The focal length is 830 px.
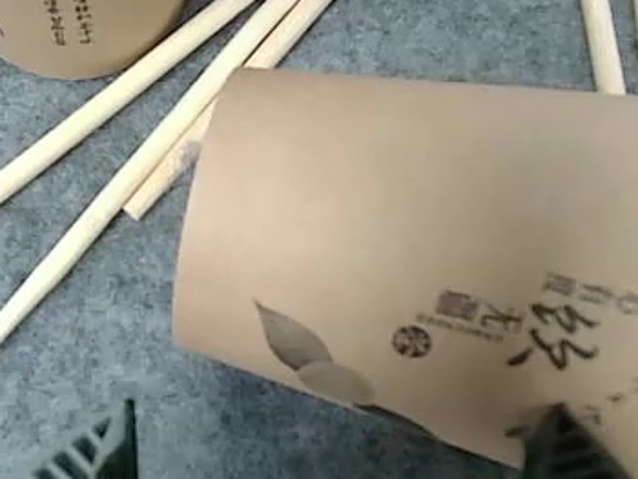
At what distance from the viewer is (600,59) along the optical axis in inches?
7.68

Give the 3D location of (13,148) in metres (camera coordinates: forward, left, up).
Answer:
(0.165, 0.063, 0.019)

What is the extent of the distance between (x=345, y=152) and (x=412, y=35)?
79 millimetres

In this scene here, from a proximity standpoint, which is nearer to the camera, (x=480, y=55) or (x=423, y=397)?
(x=423, y=397)

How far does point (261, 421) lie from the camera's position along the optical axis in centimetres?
16.0

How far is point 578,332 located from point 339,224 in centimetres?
3.4

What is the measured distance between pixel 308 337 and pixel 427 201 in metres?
0.026

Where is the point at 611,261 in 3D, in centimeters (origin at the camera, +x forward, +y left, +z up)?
(11.3, -3.7, -0.3)

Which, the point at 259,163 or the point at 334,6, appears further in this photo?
the point at 334,6

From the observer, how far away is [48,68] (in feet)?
0.547

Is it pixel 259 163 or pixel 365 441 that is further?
pixel 365 441

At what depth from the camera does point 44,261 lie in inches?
6.20

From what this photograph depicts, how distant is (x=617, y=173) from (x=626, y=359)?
0.024 metres

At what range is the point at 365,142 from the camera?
0.121 metres

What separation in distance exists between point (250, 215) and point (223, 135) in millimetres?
14

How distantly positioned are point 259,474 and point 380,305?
0.057m

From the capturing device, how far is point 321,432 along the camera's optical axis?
6.36 inches

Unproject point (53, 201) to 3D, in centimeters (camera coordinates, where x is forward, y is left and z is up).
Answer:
(16.4, 5.4, 0.8)

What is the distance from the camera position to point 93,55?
165mm

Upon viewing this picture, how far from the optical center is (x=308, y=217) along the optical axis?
4.71 inches

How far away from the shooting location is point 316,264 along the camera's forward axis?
120 mm
